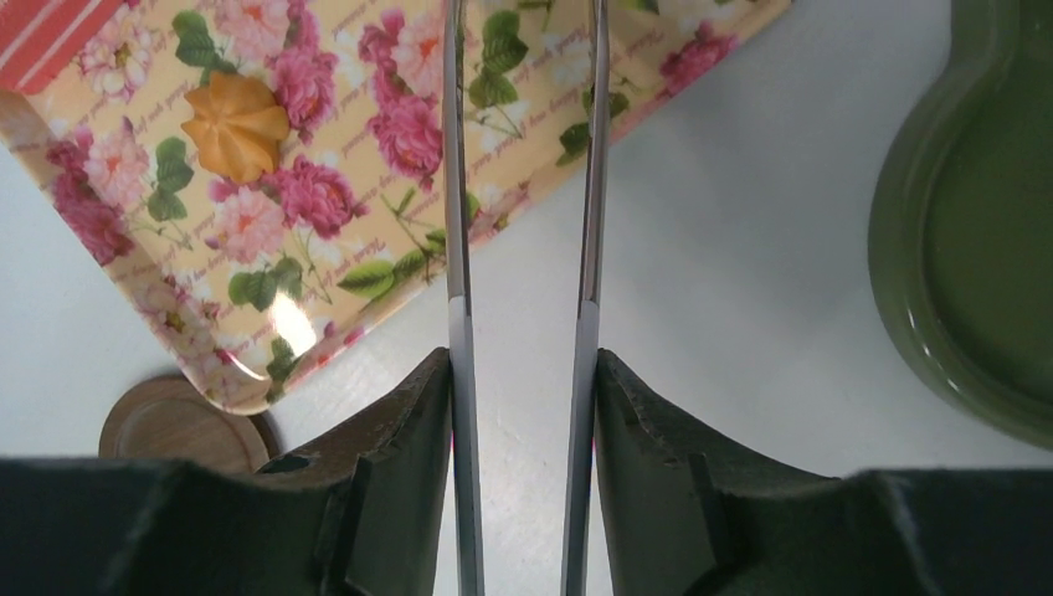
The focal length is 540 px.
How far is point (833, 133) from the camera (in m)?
0.198
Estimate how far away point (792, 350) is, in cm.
21.1
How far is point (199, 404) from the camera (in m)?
0.239
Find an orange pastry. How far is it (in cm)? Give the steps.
Position in the image: (235, 129)
Endpoints: (216, 172), (249, 79)
Span in pixels = √((249 - 216)² + (172 - 79)²) = 99 px
Actual span ≈ 4.0 cm
Depth = focal length · actual span / span in pixels = 540 · 4.0 / 99 = 21.8 cm
